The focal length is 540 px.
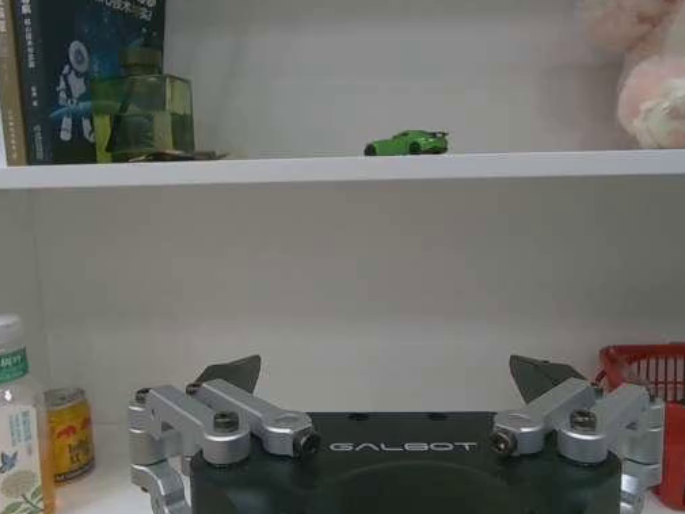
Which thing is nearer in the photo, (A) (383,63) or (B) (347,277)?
(A) (383,63)

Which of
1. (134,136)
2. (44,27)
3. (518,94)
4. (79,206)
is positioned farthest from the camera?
(79,206)

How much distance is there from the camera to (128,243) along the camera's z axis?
0.691 meters

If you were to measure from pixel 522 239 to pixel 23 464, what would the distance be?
574 millimetres

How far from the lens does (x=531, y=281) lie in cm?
64.5

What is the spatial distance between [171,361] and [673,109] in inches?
24.60

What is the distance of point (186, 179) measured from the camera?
0.428 m

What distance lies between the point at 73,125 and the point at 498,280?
0.493 meters

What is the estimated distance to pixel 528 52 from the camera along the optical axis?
603mm

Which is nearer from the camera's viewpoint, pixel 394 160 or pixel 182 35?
pixel 394 160

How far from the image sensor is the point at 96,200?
0.685 meters

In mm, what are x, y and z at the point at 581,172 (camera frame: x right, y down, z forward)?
(181, -64, 397)

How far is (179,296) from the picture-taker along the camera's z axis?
2.281 feet

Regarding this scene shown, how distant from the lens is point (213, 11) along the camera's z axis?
24.92 inches

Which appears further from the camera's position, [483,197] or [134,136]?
[483,197]

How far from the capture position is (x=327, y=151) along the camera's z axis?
647 mm

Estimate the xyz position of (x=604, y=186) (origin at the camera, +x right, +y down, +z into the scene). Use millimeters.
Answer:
(310, -83, 619)

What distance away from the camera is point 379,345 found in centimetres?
67.8

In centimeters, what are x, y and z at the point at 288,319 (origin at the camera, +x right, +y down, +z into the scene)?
(-6.9, 7.9, 68.5)

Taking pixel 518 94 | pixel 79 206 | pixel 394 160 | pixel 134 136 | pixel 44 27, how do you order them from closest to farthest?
pixel 394 160
pixel 44 27
pixel 134 136
pixel 518 94
pixel 79 206

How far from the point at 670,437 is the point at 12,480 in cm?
61.2

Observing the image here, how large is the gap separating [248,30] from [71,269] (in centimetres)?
38.1

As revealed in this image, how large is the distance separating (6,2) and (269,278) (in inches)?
15.18
